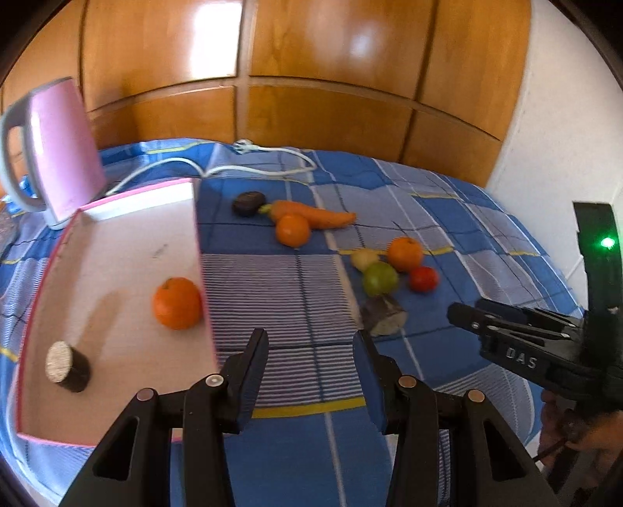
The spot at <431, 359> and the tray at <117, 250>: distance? Best guess: 33.6 cm.
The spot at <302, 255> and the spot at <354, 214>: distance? Best guess: 8.6 cm.
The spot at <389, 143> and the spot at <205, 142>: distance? Best guess: 41.2 cm.
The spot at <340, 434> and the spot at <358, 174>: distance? Best guess: 39.5 cm.
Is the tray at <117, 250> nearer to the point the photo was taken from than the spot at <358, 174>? yes
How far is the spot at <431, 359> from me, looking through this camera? About 17.2 cm.
